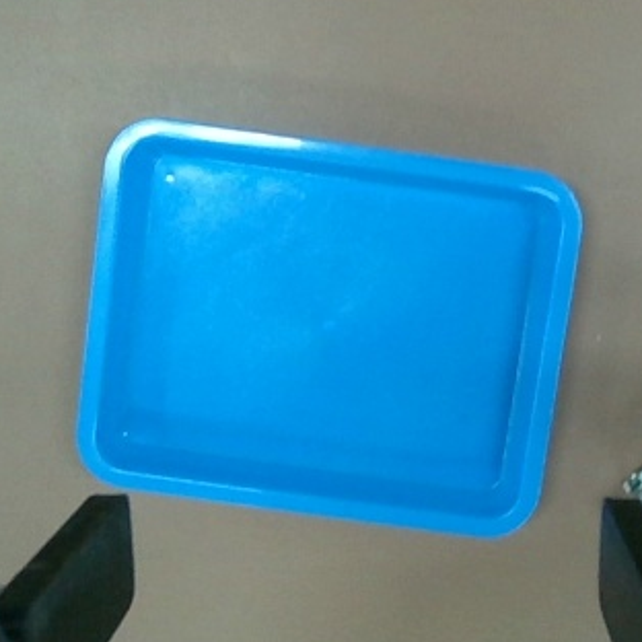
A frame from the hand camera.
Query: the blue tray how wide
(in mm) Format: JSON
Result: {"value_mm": 329}
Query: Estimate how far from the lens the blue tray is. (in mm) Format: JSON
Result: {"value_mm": 587}
